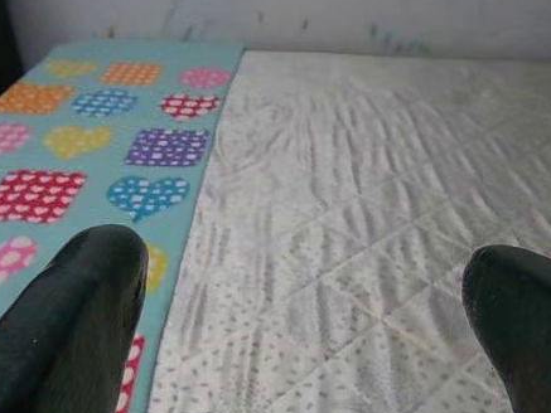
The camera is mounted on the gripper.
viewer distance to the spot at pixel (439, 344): 22 in.
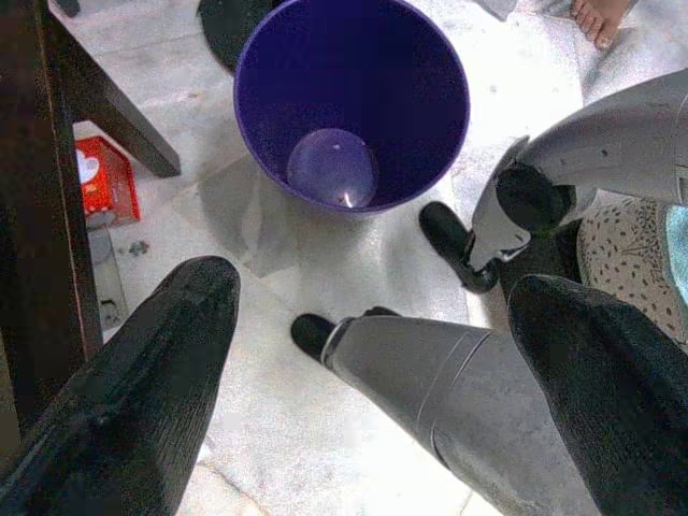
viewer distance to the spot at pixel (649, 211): 19 in.
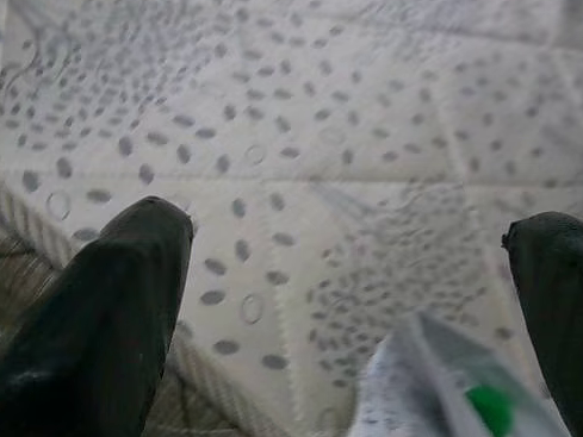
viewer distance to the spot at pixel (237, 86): 9 in.
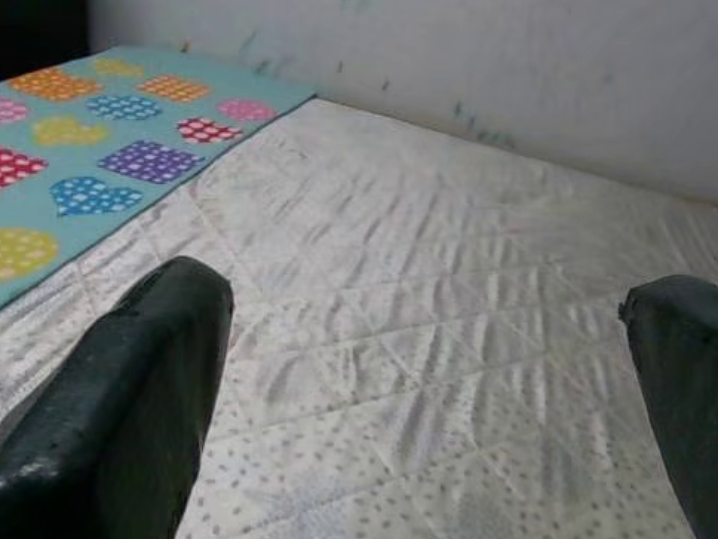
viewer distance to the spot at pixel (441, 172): 49 in.
